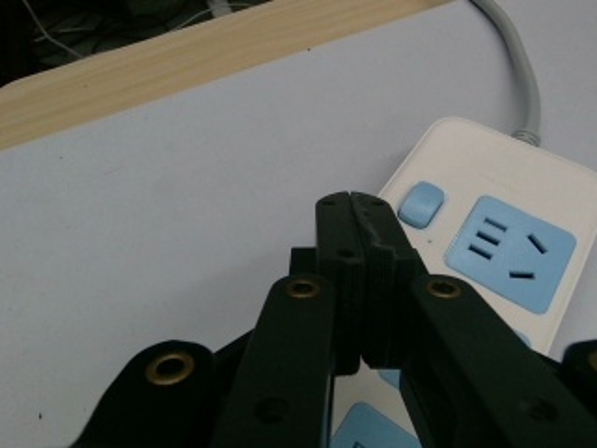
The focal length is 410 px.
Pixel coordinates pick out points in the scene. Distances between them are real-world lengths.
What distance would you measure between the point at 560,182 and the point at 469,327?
0.105m

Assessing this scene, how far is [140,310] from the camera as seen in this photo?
0.164 m

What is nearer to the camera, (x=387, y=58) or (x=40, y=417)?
(x=40, y=417)

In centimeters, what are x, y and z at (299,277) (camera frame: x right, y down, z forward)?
(0.0, 1.0, 7.9)

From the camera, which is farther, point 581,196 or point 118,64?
point 118,64

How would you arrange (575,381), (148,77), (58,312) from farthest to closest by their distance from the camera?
(148,77) > (58,312) > (575,381)

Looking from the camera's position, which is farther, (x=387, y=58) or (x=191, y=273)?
(x=387, y=58)

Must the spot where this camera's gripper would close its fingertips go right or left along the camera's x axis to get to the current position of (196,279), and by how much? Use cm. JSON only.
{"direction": "left", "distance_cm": 5.8}

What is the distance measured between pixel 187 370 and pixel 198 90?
0.200 m

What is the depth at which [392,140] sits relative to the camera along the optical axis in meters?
0.197

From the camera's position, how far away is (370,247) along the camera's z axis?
85 mm

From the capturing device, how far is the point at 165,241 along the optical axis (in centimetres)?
18.0

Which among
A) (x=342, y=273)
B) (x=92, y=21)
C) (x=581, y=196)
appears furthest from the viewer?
(x=92, y=21)

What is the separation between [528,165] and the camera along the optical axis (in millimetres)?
145

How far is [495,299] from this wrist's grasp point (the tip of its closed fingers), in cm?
4.9

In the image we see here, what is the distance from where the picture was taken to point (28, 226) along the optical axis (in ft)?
0.629

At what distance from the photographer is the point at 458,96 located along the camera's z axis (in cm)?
20.9

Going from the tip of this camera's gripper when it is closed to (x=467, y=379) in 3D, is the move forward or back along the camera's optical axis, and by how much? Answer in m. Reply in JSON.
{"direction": "back", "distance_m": 0.056}

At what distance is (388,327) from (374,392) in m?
0.036

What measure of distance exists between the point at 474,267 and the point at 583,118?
0.414 ft

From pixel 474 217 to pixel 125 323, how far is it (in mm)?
137

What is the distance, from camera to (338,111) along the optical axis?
0.694ft

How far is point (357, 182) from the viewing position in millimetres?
186

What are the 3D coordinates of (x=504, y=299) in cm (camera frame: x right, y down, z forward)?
(6.3, 2.3, 12.0)

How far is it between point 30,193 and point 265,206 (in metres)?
0.117

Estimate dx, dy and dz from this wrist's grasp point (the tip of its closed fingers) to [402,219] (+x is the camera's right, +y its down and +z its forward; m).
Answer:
(0.020, -0.004, 0.028)

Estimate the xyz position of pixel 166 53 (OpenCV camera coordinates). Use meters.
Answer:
(-0.092, -0.120, 0.290)
